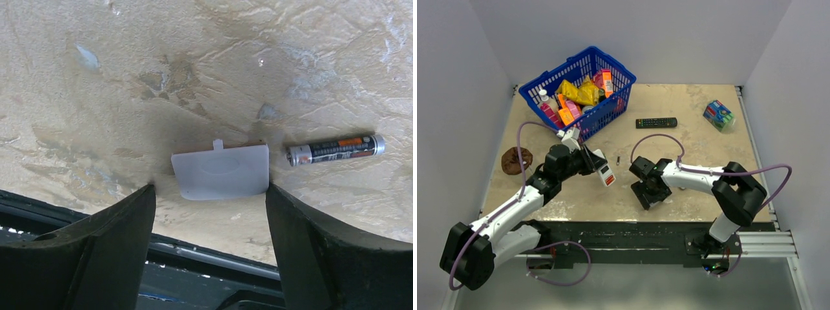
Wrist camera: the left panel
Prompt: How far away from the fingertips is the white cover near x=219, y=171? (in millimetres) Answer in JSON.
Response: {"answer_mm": 16}

